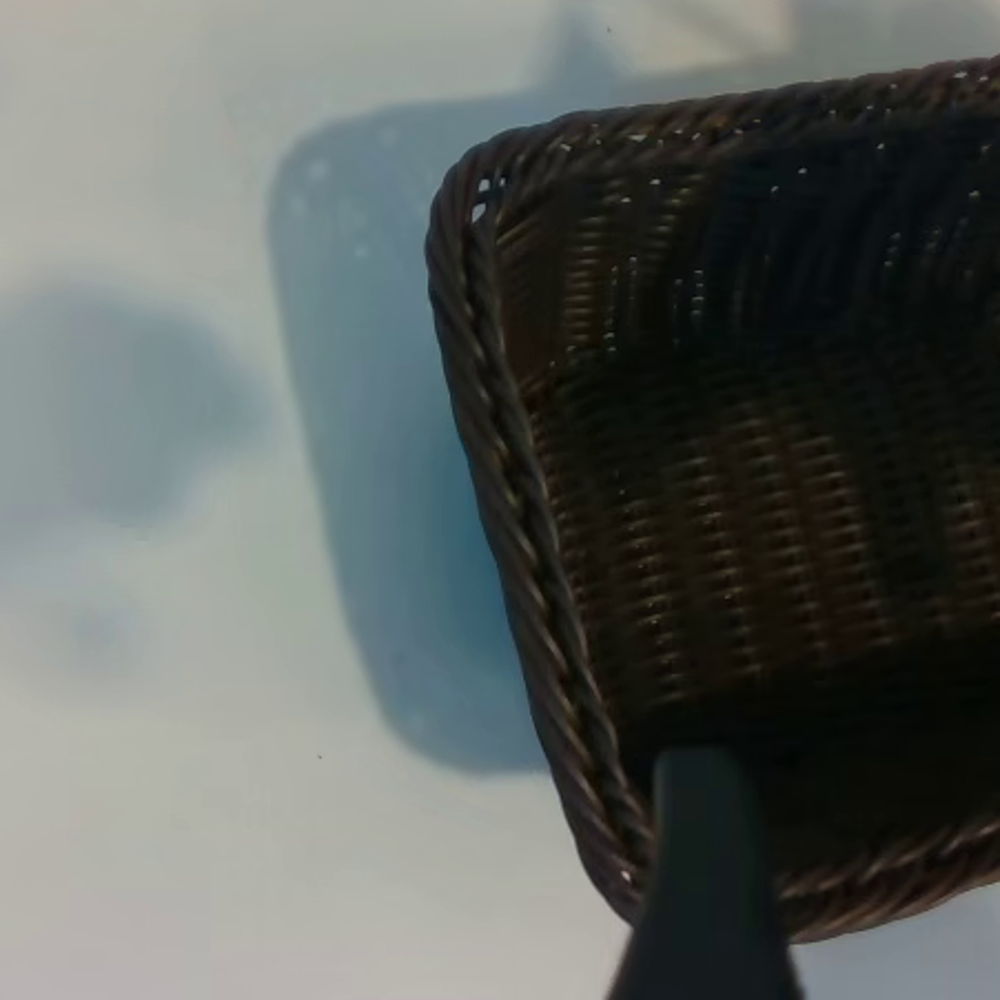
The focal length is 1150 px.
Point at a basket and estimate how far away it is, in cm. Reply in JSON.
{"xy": [783, 344], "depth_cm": 36.9}
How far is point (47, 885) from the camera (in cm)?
29.4
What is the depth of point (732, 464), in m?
0.35
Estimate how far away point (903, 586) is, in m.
0.35
